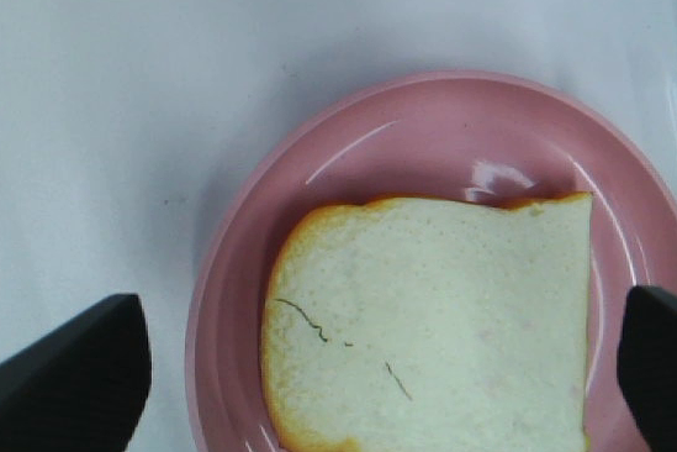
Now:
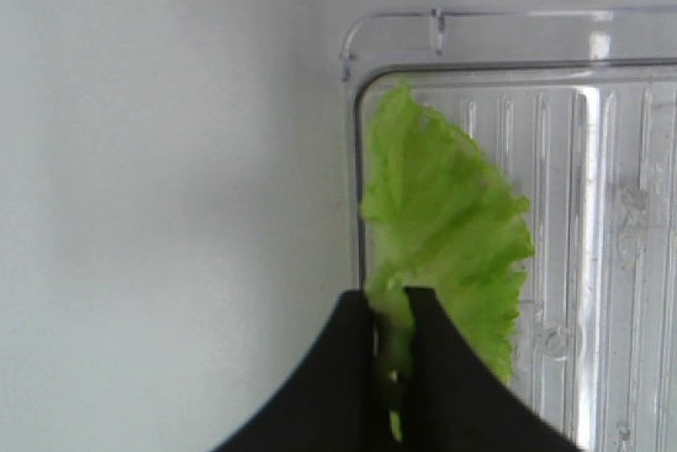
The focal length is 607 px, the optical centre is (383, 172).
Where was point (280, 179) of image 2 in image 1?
out of view
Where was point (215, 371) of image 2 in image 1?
out of view
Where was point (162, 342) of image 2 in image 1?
out of view
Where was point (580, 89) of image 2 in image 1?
out of view
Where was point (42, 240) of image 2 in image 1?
out of view
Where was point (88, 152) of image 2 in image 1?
out of view
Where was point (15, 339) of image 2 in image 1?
out of view
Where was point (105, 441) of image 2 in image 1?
out of view
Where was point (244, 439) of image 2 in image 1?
on the gripper
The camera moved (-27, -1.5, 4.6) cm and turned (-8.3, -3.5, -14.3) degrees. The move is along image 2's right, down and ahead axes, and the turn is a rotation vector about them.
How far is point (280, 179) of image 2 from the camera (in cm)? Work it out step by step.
In image 1: out of view, so can't triangulate
Depth by eye ~ 17.3 cm
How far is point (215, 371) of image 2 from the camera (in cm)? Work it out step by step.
In image 1: out of view, so can't triangulate
Depth by eye ~ 17.9 cm
